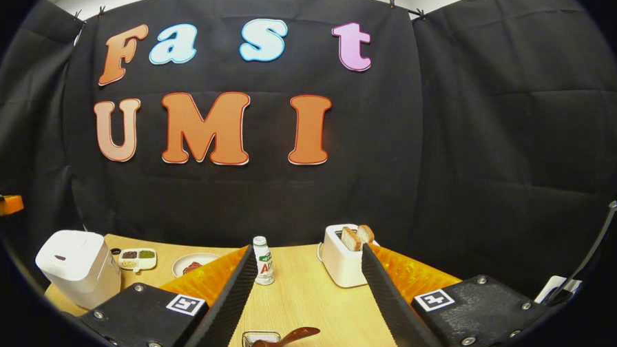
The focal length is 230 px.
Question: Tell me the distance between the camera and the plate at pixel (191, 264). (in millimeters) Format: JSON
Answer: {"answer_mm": 654}

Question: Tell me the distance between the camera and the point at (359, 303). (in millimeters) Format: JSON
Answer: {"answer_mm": 501}

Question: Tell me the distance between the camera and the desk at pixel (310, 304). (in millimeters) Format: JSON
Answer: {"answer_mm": 508}

